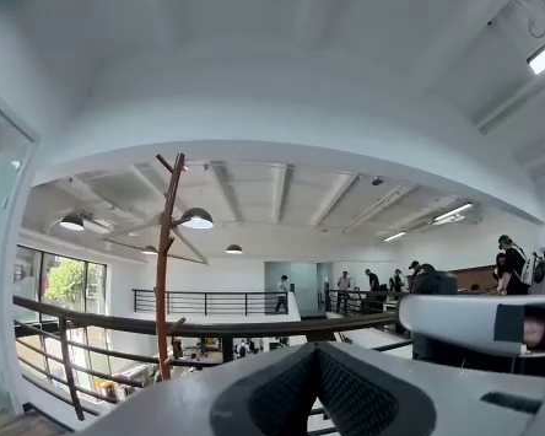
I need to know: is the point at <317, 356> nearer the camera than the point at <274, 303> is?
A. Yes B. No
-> A
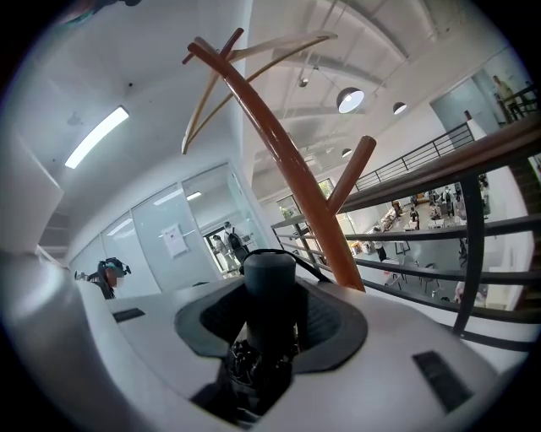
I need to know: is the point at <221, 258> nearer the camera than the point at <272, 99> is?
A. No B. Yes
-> A
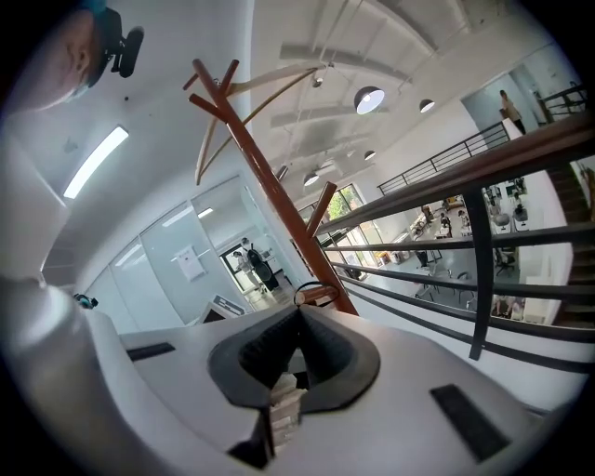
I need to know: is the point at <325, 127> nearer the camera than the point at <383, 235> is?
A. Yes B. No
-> A
